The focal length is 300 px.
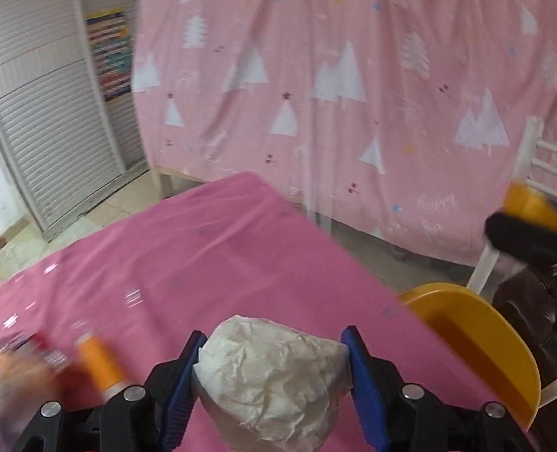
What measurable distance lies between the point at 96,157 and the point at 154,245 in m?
1.95

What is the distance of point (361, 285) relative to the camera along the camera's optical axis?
0.20 m

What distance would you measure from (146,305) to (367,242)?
1159 mm

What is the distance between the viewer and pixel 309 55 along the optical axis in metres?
0.93

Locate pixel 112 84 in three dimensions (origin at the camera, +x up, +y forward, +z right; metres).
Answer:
(1.046, 1.689, -1.149)

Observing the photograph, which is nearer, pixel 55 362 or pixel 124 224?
pixel 55 362

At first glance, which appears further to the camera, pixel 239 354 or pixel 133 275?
pixel 133 275

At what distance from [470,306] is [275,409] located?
1.148 ft

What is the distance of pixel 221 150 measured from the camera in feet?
4.18

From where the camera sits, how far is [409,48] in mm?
787

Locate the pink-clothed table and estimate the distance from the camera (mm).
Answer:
(198, 262), 232 mm

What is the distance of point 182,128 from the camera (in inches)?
52.18

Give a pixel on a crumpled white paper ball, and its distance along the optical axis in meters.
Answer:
(271, 397), 0.076 meters

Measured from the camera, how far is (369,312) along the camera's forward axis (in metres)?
0.19

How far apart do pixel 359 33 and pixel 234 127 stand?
0.64m

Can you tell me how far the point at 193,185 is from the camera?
5.924 ft

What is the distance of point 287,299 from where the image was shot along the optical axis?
0.20 m

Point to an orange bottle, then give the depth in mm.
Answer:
(102,363), 146 mm

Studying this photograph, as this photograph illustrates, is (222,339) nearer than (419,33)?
Yes

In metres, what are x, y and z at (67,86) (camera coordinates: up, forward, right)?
(0.934, 1.364, -1.303)
